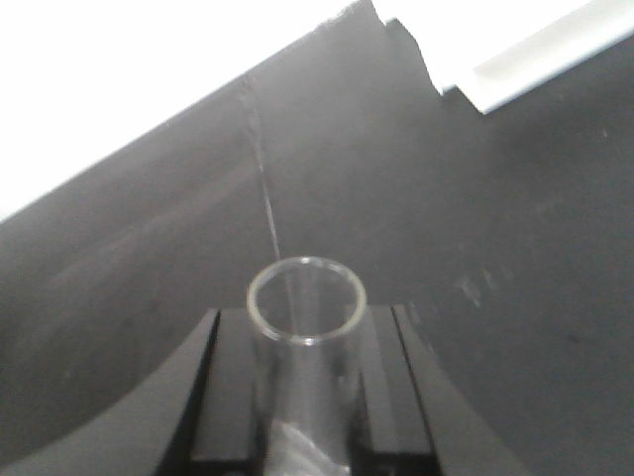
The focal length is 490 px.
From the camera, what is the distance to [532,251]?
0.253m

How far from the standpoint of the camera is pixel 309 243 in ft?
1.118

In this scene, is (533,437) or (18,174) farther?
(18,174)

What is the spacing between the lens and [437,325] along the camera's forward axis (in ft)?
0.831

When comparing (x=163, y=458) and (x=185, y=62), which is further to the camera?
(x=185, y=62)

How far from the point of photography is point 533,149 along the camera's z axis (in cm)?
29.3

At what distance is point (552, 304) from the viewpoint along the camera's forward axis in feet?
0.756

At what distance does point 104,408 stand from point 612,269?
324 millimetres

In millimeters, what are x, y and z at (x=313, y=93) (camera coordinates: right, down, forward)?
(4, -122, 472)

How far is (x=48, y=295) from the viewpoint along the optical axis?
0.486 metres

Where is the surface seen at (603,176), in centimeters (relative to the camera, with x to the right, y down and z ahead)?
(15.4, -2.3, 25.9)

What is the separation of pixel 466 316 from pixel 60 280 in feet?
1.343

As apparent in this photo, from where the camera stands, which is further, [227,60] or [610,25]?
[227,60]

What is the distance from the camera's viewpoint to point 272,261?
1.143ft

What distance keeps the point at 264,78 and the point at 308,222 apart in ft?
0.831

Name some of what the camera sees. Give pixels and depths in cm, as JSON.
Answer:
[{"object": "test tube", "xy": [308, 388], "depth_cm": 8.9}, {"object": "white bin", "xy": [535, 55], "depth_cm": 27.6}]

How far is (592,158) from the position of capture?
0.882 feet

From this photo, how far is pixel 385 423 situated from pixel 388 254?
22.1cm
